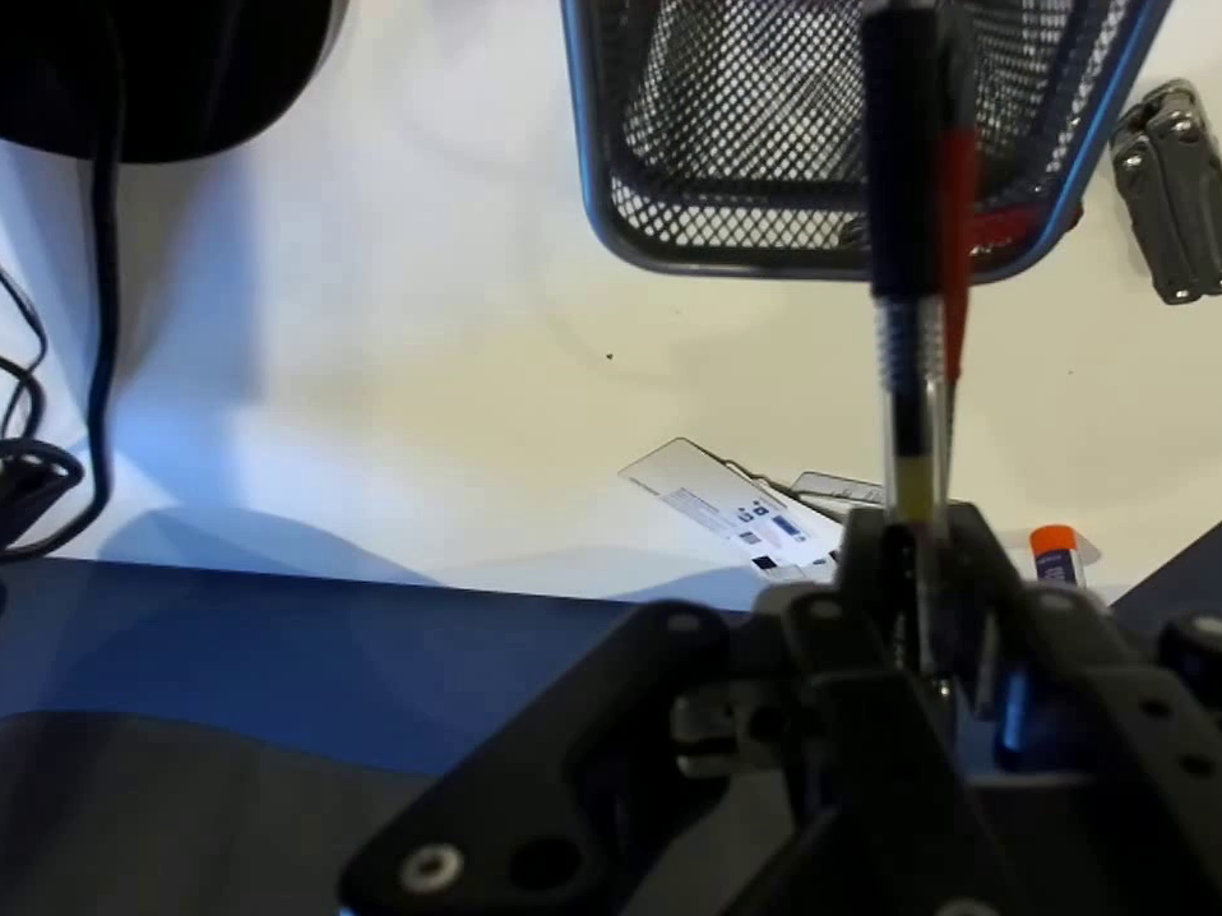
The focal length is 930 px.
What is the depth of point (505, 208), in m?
0.36
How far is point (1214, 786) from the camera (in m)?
0.08
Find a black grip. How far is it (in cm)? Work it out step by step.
Position in the image: (902, 91)
Edge pixels: (864, 153), (937, 151)
Size in pixels = √((937 - 864)² + (153 - 151)²) = 73 px
Real size ≈ 1.0 cm
Depth = focal length · real size / size in pixels = 930 · 1.0 / 73 = 12.7 cm
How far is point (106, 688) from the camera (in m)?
0.58
